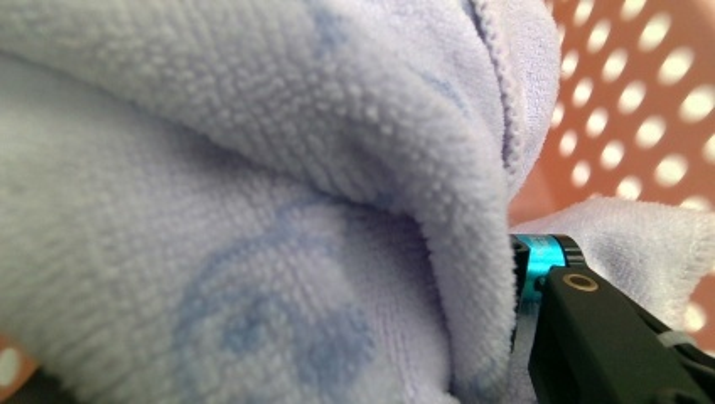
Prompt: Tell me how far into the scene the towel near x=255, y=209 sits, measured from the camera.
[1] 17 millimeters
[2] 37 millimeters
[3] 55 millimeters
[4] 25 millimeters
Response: 3

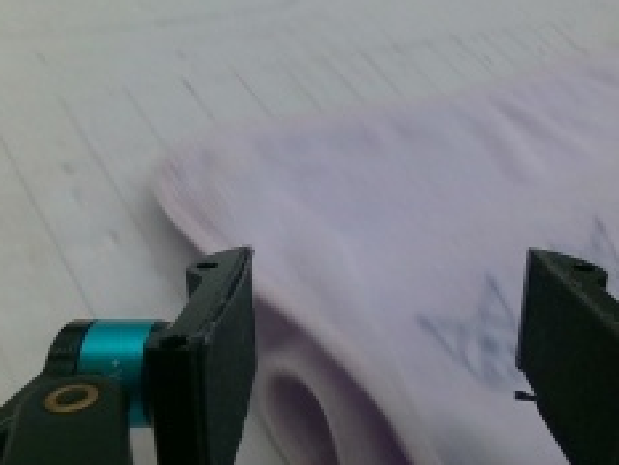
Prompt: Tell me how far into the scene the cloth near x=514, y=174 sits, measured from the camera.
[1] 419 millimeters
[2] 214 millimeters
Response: 2

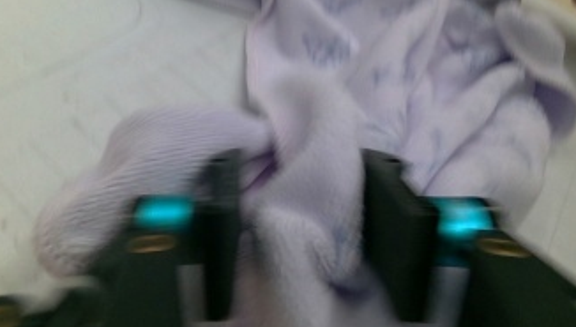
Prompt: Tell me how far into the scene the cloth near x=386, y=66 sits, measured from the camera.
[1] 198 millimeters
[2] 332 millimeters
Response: 1

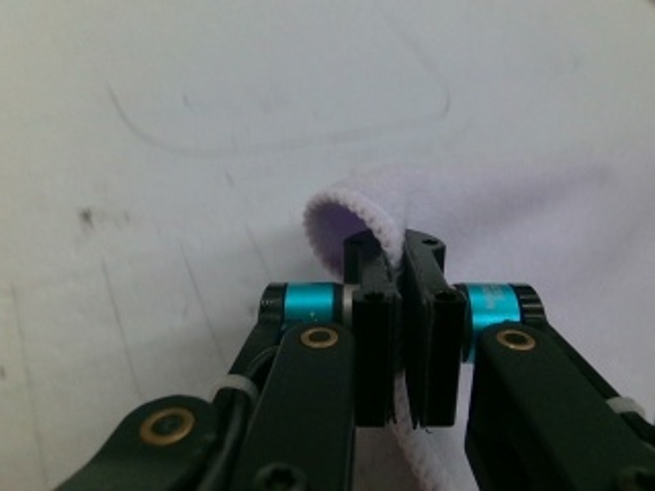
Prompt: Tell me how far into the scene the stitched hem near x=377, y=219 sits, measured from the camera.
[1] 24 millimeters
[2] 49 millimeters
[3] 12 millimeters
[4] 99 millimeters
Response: 4

